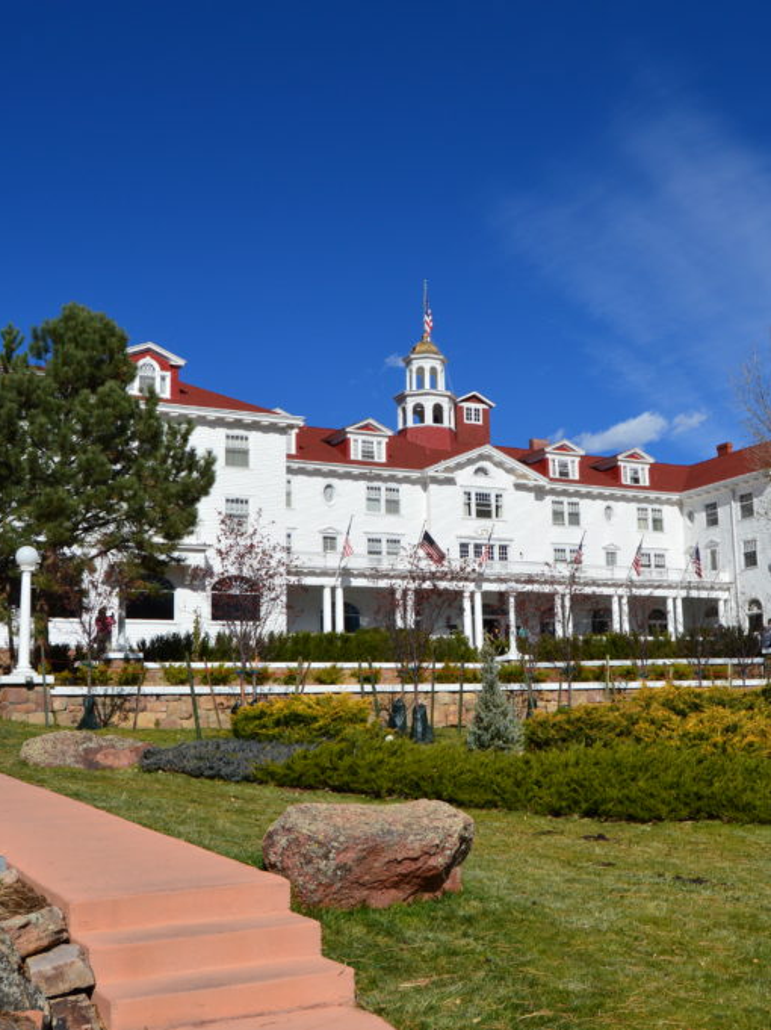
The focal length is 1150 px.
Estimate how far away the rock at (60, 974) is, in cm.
514.1
